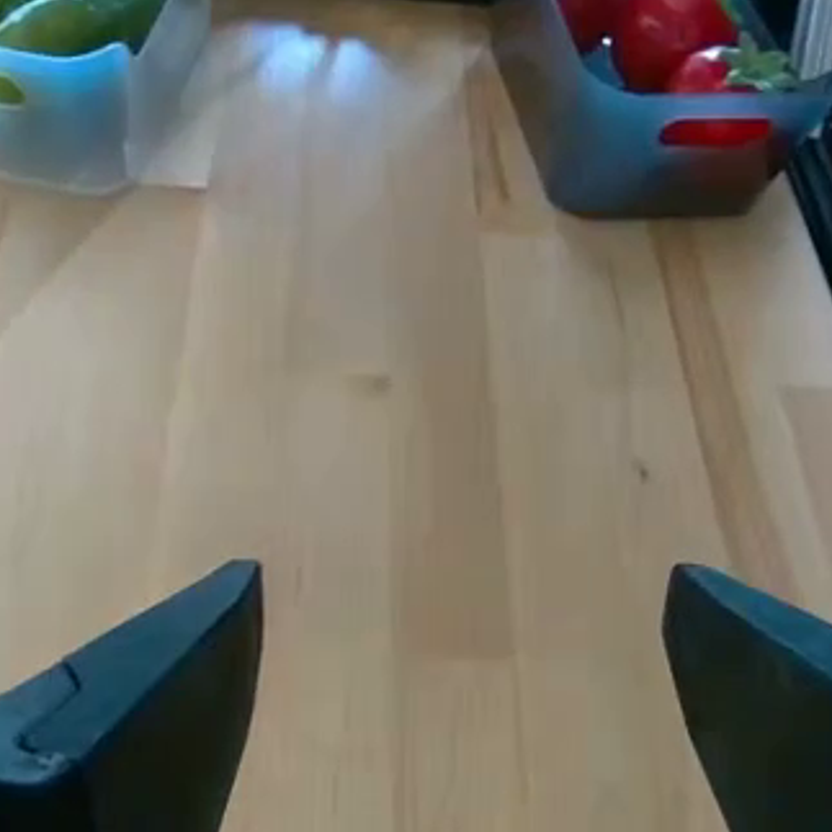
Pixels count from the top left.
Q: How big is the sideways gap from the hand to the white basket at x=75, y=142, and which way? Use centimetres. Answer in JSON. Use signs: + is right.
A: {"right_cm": -15.8}
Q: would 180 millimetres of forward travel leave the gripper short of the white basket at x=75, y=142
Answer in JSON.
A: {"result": true}
